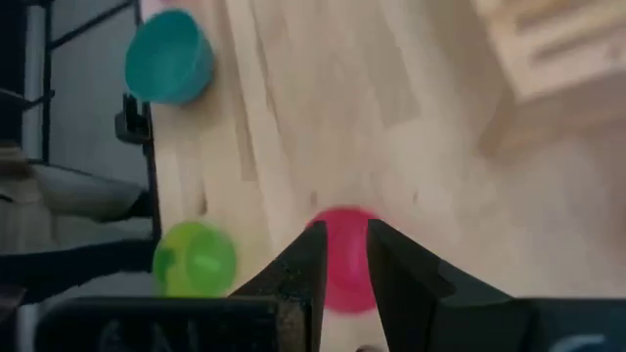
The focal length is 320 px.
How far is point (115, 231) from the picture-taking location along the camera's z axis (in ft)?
3.281

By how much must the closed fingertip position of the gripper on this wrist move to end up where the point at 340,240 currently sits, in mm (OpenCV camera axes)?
(22, 60, 282)

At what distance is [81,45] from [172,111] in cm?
207.1

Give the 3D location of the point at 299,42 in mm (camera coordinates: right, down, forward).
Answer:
(-21, -199, 466)

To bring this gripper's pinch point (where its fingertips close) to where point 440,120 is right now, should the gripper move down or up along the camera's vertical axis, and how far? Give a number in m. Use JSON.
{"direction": "up", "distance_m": 0.086}

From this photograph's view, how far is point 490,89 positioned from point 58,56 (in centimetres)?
265.5

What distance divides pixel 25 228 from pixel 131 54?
611 millimetres

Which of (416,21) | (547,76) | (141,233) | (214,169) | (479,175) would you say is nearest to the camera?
(547,76)

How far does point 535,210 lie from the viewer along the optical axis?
329mm

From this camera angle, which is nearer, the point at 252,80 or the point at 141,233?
the point at 252,80

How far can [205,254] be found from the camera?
1.497 ft

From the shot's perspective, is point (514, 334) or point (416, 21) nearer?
point (514, 334)

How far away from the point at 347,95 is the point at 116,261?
94.9 centimetres

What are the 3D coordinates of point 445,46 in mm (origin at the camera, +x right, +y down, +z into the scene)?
(163, -162, 390)

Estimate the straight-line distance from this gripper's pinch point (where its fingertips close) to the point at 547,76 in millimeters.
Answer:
181

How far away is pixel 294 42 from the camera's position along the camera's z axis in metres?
0.469

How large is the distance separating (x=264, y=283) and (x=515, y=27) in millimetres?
237

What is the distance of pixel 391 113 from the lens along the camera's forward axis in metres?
0.400

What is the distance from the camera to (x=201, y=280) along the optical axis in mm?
457

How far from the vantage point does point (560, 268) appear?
0.313 m

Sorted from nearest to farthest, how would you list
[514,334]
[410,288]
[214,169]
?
[514,334]
[410,288]
[214,169]

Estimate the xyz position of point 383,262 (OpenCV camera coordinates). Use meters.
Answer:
(0.019, 0.023, 0.085)

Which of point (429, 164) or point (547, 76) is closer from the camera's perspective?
point (547, 76)

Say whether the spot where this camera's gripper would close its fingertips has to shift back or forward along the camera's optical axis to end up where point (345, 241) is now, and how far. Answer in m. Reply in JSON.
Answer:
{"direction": "forward", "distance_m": 0.280}

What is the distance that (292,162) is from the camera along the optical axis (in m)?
0.437

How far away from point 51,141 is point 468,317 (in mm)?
2526

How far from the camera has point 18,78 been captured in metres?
2.063
